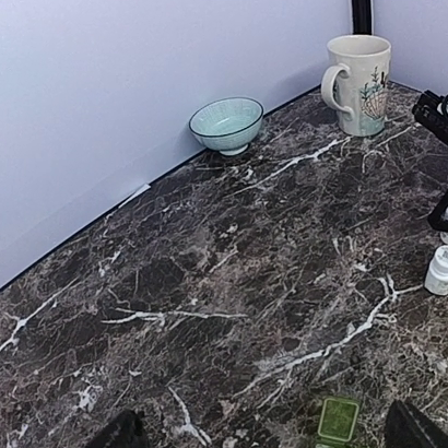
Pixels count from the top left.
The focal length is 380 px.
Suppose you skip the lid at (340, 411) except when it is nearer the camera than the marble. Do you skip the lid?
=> No
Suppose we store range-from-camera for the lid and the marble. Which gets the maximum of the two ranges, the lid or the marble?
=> The marble
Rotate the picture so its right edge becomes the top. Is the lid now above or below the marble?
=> Above
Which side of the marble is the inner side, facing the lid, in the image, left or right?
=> Right
